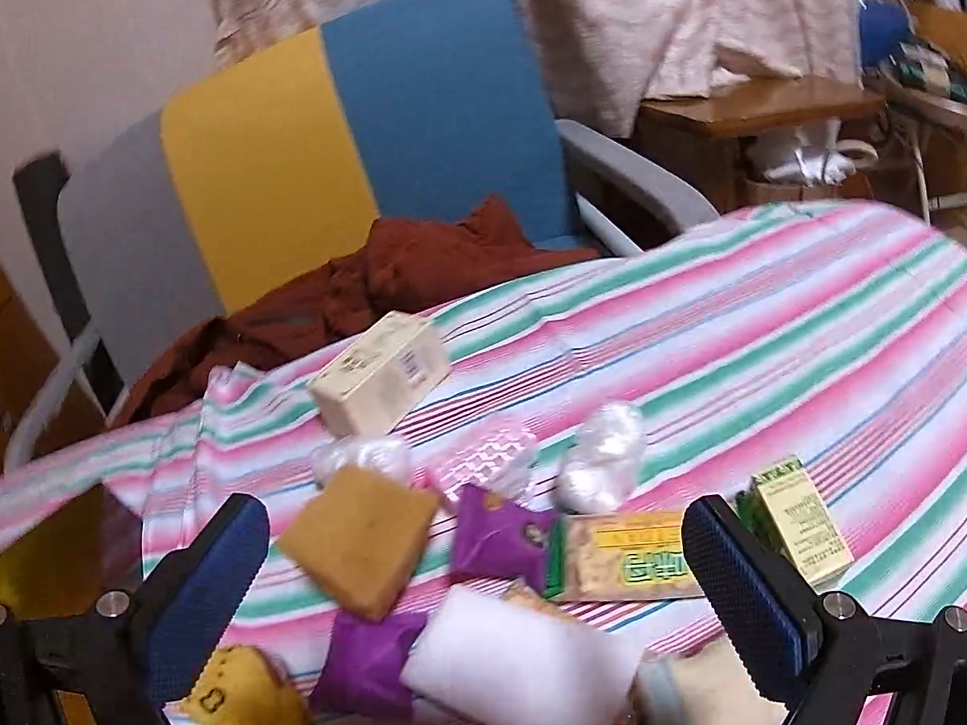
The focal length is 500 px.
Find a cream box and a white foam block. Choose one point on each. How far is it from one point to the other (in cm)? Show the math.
Cream box: at (380, 375), depth ≈ 35.5 cm
White foam block: at (517, 674), depth ≈ 18.1 cm
Offset in the image plane ≈ 14.9 cm
Depth offset = 35.5 − 18.1 = 17.4 cm
Distance = √(offset in the image plane² + depth offset²) = √(14.9² + 17.4²) = 22.9 cm
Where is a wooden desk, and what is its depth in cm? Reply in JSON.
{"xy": [759, 109], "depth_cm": 72.0}
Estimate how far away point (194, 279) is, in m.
0.927
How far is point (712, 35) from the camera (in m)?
0.788
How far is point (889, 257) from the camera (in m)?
0.365
